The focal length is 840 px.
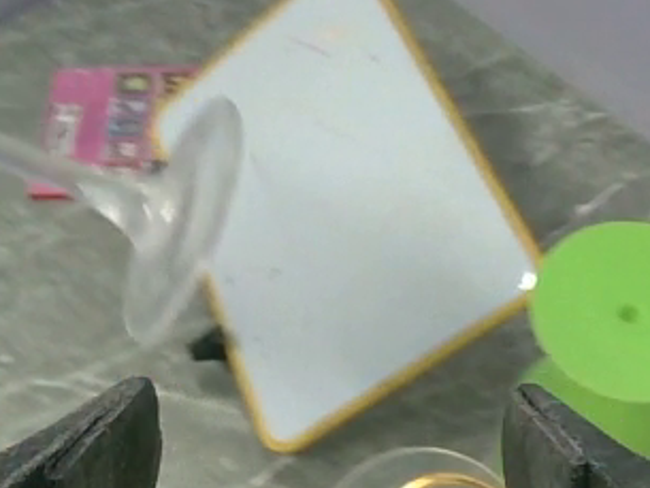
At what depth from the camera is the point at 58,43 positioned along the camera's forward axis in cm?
77.9

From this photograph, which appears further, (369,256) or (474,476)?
(369,256)

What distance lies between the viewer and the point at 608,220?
0.634m

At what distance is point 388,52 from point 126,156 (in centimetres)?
24.8

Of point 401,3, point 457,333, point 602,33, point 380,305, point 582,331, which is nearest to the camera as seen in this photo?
point 582,331

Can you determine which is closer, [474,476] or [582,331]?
[474,476]

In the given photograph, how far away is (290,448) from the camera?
0.520m

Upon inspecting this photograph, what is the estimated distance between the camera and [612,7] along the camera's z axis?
0.630 m

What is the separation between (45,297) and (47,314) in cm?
1.5

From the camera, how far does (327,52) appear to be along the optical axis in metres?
0.588

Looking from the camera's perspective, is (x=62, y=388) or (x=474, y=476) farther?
(x=62, y=388)

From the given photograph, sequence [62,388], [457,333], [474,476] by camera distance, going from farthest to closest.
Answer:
[62,388], [457,333], [474,476]

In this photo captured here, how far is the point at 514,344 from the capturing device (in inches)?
22.91

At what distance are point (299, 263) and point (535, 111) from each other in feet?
0.888

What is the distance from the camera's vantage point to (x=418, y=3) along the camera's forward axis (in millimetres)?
780

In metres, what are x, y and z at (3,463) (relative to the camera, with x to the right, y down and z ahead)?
(-0.040, 0.028, 0.105)

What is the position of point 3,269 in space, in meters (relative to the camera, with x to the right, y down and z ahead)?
(-0.244, 0.020, 0.645)

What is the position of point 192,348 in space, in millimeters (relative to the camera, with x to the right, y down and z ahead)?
(-88, 70, 564)

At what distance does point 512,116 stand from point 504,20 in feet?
0.329

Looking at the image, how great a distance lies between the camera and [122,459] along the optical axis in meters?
0.130

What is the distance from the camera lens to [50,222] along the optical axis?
66.8 centimetres

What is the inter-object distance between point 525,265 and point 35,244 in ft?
1.265

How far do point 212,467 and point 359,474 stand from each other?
310 mm
